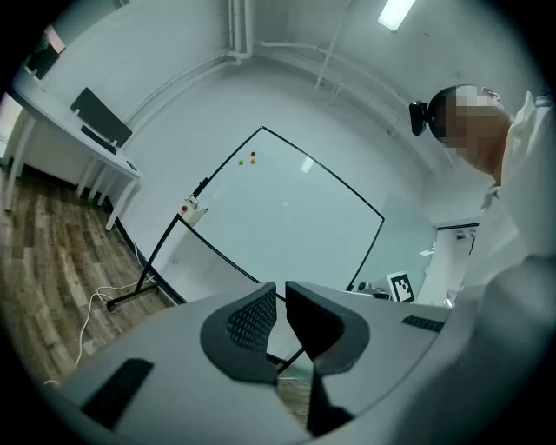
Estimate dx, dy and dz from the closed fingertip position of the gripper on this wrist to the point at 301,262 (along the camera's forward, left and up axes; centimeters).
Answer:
(66.0, -12.4, -20.7)

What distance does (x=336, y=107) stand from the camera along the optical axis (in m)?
1.47

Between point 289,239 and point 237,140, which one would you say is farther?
point 237,140

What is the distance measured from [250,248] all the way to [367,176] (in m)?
1.45

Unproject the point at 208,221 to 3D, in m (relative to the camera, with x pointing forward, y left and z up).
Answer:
(0.763, 0.446, -0.006)

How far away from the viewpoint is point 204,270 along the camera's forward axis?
41.43 inches

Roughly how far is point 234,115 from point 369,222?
184.9 centimetres

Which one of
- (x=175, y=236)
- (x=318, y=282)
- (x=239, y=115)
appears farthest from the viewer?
(x=239, y=115)

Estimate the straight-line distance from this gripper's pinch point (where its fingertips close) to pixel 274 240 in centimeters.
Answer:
67.2

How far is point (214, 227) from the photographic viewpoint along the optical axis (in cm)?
76.1

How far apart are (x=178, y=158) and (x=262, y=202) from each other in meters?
1.24

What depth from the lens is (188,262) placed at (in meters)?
1.05

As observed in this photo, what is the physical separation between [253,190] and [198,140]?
44.72 inches

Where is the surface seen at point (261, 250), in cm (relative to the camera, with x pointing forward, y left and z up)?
(76.4, 10.3, -18.2)

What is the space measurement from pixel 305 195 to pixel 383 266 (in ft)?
4.02

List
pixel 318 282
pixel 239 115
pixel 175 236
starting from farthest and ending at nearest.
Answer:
pixel 239 115, pixel 175 236, pixel 318 282

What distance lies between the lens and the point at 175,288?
3.275ft

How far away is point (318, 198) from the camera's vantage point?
2.741 ft

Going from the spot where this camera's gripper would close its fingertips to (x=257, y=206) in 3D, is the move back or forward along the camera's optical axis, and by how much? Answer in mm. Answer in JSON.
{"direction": "forward", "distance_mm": 688}

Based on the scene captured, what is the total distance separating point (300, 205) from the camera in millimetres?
819

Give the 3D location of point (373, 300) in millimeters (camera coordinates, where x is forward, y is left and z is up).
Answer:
(67, -62, -52)

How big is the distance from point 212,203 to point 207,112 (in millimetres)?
1506

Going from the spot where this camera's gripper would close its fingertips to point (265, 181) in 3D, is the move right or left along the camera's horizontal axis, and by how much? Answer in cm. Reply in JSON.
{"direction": "left", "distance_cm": 9.8}

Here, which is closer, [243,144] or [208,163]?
[243,144]

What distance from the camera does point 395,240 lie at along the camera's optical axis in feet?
4.00

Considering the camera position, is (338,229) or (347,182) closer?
(338,229)

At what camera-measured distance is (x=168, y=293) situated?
3.182ft
